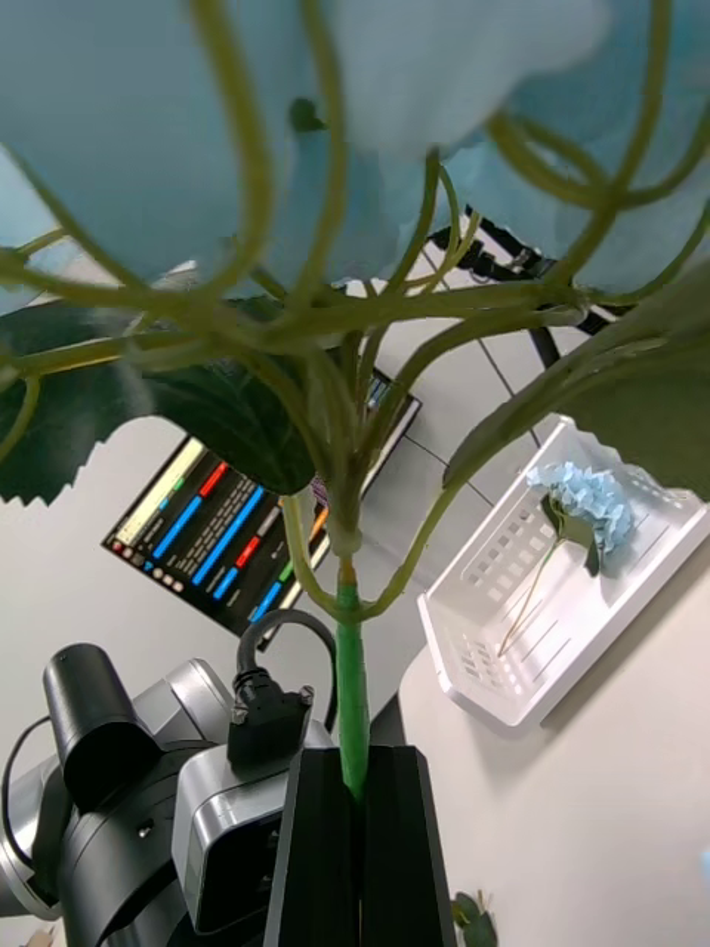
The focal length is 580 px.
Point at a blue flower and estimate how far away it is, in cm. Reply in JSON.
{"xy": [599, 500], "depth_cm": 73.2}
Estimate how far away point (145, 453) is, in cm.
210.0
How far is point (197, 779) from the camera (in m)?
0.144
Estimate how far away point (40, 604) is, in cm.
210.4
